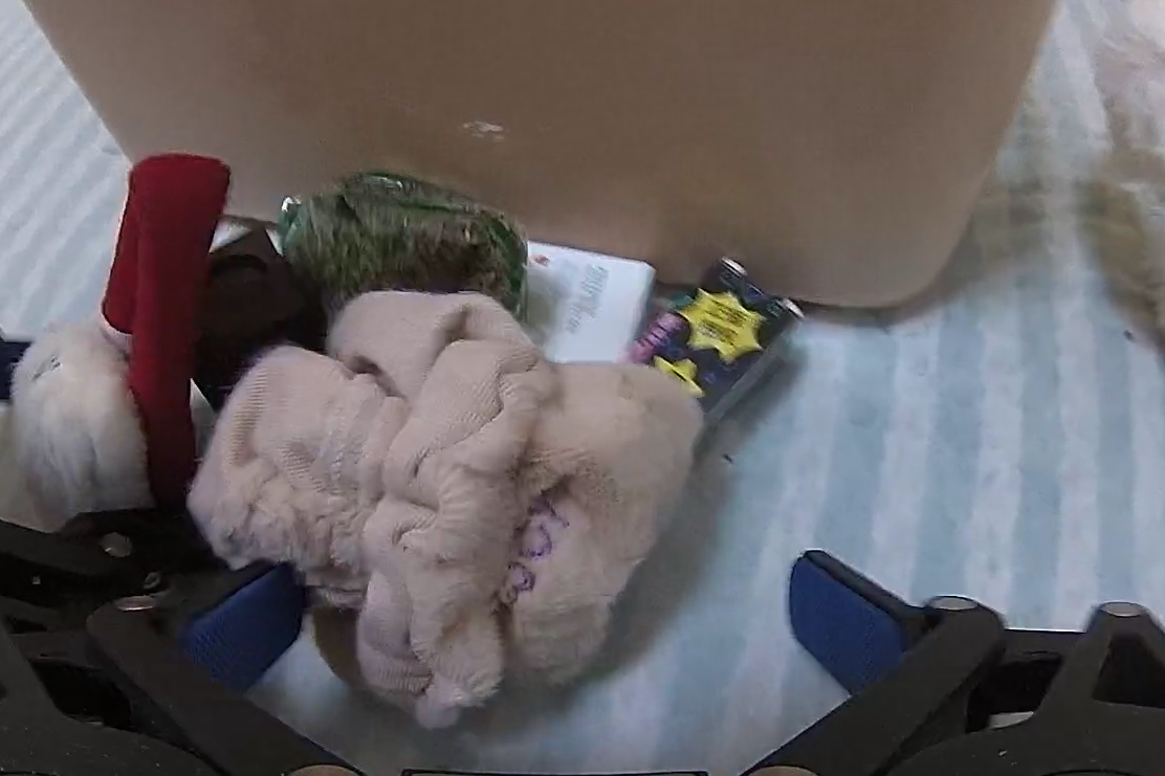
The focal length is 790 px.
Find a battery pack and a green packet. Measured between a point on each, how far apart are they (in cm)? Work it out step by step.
Battery pack: pixel (720, 333), depth ≈ 17.0 cm
Green packet: pixel (407, 239), depth ≈ 17.4 cm
Difference across the image ≈ 7.3 cm
Depth difference = 17.4 − 17.0 = 0.4 cm
Straight-line distance = √(difference across the image² + depth difference²) = √(7.3² + 0.4²) = 7.3 cm
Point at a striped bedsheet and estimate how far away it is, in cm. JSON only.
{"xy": [930, 481], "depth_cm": 17.2}
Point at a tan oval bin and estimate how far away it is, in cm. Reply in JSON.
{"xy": [543, 61], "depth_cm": 14.6}
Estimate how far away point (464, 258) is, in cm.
17.8
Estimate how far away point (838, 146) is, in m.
0.15
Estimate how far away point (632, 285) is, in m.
0.19
